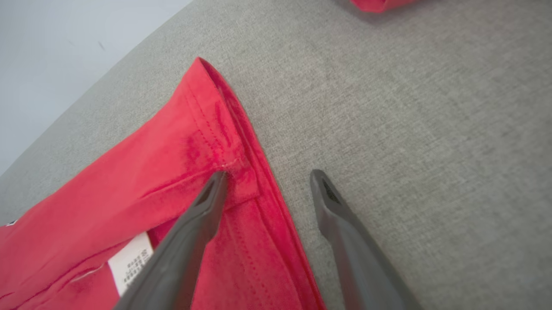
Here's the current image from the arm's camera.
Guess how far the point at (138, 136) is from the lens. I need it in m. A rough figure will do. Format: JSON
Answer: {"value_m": 0.14}
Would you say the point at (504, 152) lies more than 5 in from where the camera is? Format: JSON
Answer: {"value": false}
